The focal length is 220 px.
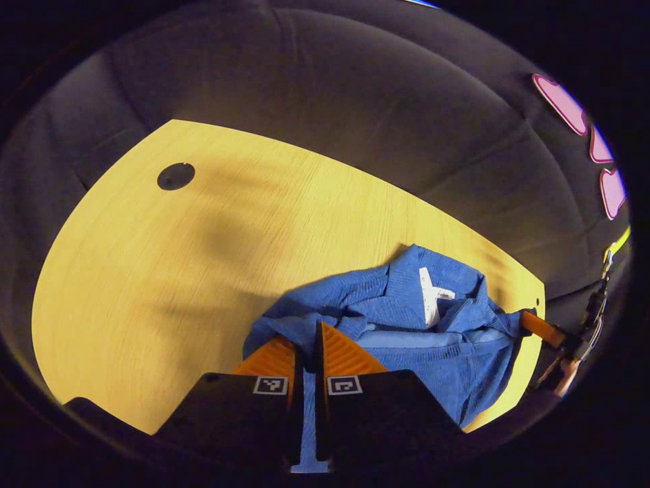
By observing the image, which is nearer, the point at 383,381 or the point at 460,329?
the point at 383,381

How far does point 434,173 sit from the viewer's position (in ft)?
0.95

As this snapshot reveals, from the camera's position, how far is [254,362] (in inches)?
3.32

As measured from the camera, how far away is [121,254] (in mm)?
187

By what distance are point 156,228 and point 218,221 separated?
3.50 inches

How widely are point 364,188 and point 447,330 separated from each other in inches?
10.06

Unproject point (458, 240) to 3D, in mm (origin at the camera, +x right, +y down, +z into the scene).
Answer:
(248, -10, 349)

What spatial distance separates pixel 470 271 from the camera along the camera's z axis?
28.1cm

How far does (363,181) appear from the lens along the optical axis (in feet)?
1.07

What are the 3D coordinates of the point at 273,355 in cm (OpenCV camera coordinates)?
(-2.5, 6.3, 9.2)

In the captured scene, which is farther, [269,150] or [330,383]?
[269,150]

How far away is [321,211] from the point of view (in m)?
0.29

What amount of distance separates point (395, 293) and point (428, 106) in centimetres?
25.0

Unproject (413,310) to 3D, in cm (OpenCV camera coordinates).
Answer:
(10.6, 8.8, 23.1)

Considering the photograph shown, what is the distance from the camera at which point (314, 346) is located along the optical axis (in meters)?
0.11

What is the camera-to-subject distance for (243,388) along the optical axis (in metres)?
0.06

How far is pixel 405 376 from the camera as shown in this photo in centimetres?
6.7

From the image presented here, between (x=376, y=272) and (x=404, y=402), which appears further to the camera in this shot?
(x=376, y=272)

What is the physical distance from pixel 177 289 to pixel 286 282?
12.9 cm

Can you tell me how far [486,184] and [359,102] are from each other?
240 mm

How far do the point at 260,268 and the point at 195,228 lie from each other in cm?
10.3
